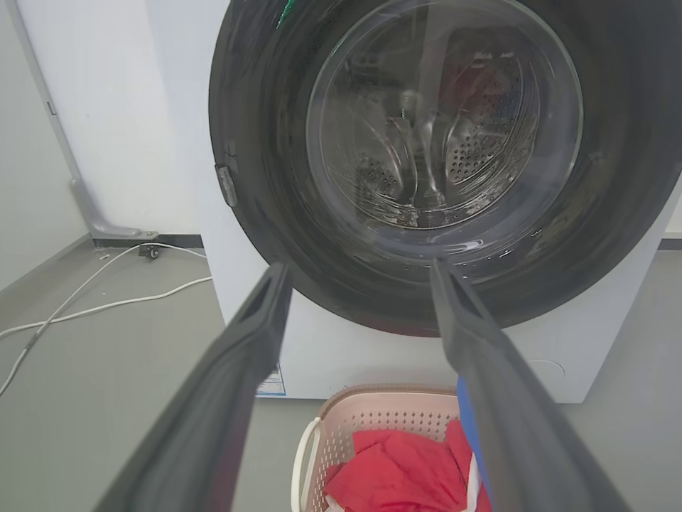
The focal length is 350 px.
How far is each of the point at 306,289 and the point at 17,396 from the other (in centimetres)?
71.4

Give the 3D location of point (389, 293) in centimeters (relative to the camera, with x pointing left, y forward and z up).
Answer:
(-6.3, 45.3, -4.9)

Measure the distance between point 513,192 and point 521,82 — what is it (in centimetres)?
13.5

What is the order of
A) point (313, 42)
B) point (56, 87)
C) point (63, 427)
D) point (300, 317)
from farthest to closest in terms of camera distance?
point (56, 87) → point (63, 427) → point (300, 317) → point (313, 42)

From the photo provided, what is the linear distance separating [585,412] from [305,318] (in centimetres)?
54.1

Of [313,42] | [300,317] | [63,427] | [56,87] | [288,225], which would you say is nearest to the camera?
[313,42]

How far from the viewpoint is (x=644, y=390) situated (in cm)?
61.9

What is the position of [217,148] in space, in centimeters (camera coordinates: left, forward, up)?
(13.2, 38.4, 11.5)

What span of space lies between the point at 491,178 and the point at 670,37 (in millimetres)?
218

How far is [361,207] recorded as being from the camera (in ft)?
1.529

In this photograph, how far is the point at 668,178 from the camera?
12.45 inches

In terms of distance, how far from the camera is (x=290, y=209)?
0.418 metres

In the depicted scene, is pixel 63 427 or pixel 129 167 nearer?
pixel 63 427

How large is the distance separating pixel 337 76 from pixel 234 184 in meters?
0.164

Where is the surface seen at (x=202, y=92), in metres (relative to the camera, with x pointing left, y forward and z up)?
(0.148, 0.381, 0.176)

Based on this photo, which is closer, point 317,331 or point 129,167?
point 317,331

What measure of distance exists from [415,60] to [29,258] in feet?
3.734

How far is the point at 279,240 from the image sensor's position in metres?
0.429

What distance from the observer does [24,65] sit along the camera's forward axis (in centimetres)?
93.1

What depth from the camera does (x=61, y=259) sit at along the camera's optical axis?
3.752 feet

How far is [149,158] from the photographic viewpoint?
41.90 inches

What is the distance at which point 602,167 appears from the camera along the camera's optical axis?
1.118 feet

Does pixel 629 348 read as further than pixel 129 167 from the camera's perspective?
No
